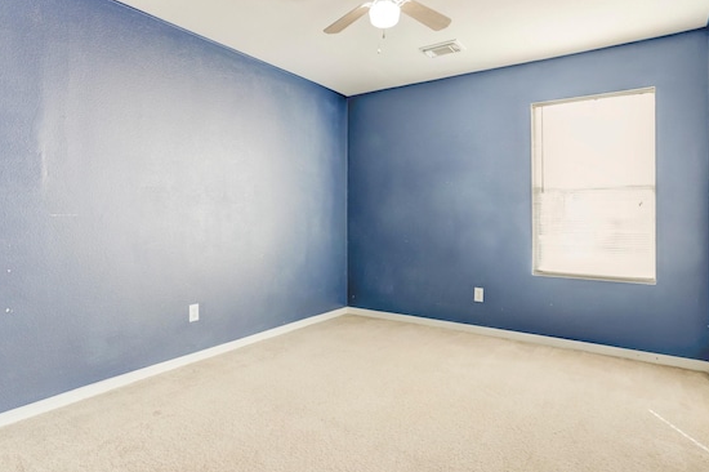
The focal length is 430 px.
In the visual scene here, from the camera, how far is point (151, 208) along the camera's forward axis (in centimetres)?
310

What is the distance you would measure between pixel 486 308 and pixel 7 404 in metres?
3.56

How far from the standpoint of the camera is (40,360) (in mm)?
2539

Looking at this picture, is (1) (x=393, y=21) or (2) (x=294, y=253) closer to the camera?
(1) (x=393, y=21)

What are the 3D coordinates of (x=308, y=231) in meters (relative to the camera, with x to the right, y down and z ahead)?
(-0.47, -0.05, 4.50)

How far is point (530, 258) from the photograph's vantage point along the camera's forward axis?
3840 millimetres

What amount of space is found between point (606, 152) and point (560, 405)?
2.13 meters

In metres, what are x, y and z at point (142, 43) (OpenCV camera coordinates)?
(-1.46, -1.33, 3.01)

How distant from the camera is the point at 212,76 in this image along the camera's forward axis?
3492 millimetres

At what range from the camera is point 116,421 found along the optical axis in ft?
7.86

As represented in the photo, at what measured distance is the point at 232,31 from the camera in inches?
128

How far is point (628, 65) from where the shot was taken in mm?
3346

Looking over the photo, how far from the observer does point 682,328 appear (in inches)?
125

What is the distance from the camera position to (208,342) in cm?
351

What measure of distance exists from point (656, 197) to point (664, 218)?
0.17 meters

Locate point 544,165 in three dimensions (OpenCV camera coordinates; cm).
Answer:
(169, -63, 381)

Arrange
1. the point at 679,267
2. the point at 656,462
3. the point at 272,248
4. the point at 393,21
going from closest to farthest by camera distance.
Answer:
1. the point at 656,462
2. the point at 393,21
3. the point at 679,267
4. the point at 272,248

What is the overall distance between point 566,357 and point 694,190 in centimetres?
157

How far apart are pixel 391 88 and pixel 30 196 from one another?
3369 mm

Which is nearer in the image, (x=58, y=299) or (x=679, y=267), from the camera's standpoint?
(x=58, y=299)

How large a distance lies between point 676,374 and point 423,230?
2.38 metres

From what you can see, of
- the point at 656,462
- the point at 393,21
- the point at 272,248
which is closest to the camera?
the point at 656,462

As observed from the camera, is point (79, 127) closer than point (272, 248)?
Yes
